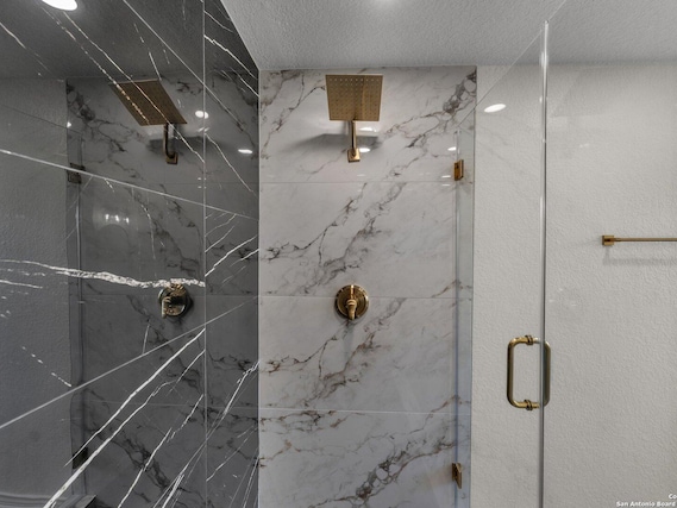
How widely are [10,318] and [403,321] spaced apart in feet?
4.09

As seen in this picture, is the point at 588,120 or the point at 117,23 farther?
the point at 588,120

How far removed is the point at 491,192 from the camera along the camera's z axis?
45.7 inches

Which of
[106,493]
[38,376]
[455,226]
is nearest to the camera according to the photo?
[38,376]

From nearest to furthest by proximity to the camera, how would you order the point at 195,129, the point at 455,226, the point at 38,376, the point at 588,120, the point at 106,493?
the point at 38,376 < the point at 106,493 < the point at 588,120 < the point at 195,129 < the point at 455,226

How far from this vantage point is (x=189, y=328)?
871 millimetres

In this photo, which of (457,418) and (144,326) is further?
(457,418)

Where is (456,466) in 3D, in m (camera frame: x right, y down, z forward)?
(0.50, 0.90, 1.38)

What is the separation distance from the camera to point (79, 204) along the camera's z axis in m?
0.49

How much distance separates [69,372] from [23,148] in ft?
1.04

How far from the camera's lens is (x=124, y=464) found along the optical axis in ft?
2.03

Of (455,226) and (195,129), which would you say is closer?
(195,129)

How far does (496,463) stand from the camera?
3.85 ft

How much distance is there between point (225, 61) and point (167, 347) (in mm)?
921

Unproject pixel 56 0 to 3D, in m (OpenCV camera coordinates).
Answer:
(-0.39, -0.35, 0.45)

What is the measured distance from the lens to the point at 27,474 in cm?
42

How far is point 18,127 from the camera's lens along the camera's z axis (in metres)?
0.39

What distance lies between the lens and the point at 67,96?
1.52 ft

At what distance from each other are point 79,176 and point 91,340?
0.26 m

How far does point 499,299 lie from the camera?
1152 mm

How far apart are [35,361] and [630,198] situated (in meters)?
1.08

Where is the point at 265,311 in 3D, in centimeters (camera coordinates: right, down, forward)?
(-32, 26, 146)

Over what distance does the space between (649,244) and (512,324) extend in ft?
1.60
